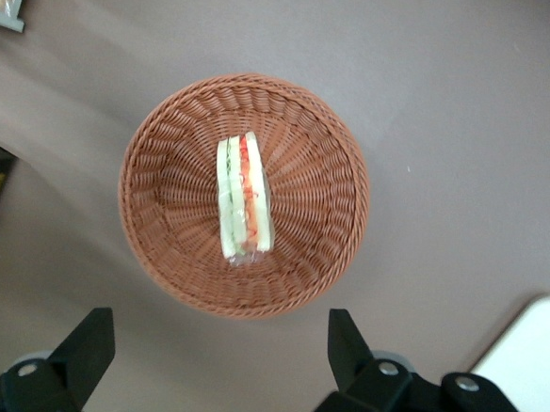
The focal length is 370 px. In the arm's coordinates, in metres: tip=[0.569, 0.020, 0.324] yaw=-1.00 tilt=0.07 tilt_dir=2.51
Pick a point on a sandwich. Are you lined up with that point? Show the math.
Sandwich: pixel (245, 195)
Going straight down, the gripper lands at: (250, 209)
Offset right in the picture ≈ -0.007 m
Offset up in the picture ≈ 0.012 m
Picture right, in the arm's axes = (cos(yaw), sin(yaw)) = (cos(-1.00), sin(-1.00)) = (0.540, -0.841)
Picture up, in the arm's axes = (-sin(yaw), cos(yaw)) = (0.841, 0.540)
Move = offset right * picture right + offset up * picture up = -0.007 * (0.540, -0.841) + 0.012 * (0.841, 0.540) = (0.006, 0.012) m
New position = tip + move = (0.569, 0.020) + (0.006, 0.012) = (0.575, 0.032) m
Distance to move = sqrt(0.006^2 + 0.012^2) = 0.013 m
Lined up (within 0.02 m)? 0.013 < 0.02, so yes
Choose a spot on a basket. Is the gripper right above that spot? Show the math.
Basket: pixel (324, 116)
Going straight down, the gripper lands at: (250, 209)
Offset right in the picture ≈ 0.078 m
Offset up in the picture ≈ 0.092 m
Picture right, in the arm's axes = (cos(yaw), sin(yaw)) = (cos(-1.00), sin(-1.00)) = (0.540, -0.841)
Picture up, in the arm's axes = (-sin(yaw), cos(yaw)) = (0.841, 0.540)
Move = offset right * picture right + offset up * picture up = 0.078 * (0.540, -0.841) + 0.092 * (0.841, 0.540) = (0.119, -0.016) m
New position = tip + move = (0.569, 0.020) + (0.119, -0.016) = (0.688, 0.004) m
Distance to move = sqrt(0.119^2 + (-0.016)^2) = 0.120 m
Lined up (within 0.02 m)? 0.120 >= 0.02, so no
